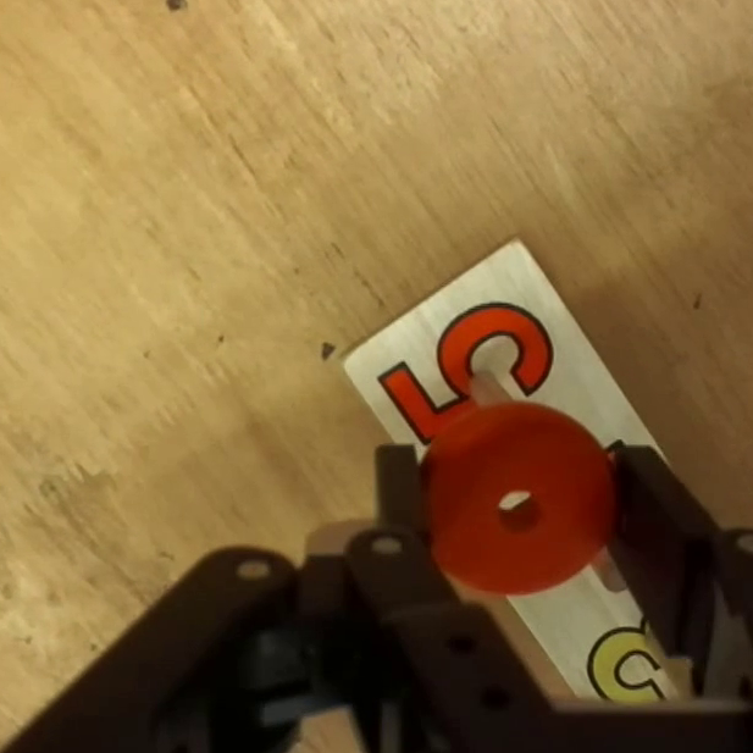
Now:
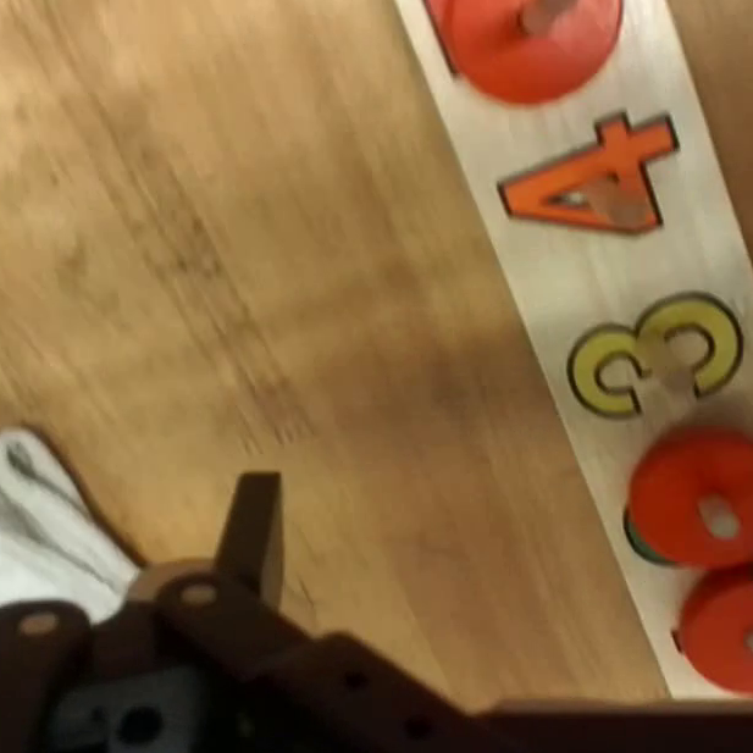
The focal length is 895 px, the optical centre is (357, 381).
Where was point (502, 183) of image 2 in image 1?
hidden
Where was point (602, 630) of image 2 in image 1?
out of view
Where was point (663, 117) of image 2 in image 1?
hidden
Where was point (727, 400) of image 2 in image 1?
hidden
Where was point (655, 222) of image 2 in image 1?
hidden
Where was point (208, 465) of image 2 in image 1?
out of view
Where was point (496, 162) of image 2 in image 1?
hidden
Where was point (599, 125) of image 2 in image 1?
hidden
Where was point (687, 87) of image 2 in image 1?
hidden
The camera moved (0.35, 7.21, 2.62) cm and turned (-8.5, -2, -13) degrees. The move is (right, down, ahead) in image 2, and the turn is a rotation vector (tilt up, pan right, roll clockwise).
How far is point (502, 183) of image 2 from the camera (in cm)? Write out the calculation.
Match in image 1: hidden, so can't triangulate
Depth by eye ≈ 21.8 cm
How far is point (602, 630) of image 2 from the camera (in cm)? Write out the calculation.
Match in image 1: out of view, so can't triangulate
Depth by eye ≈ 25.6 cm
